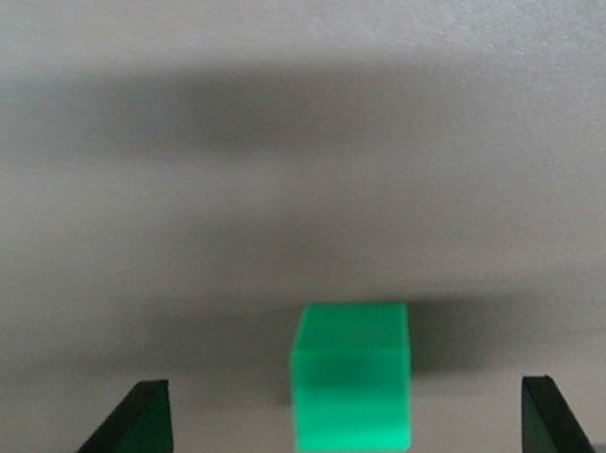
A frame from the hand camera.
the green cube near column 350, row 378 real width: 35 mm
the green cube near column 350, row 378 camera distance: 174 mm
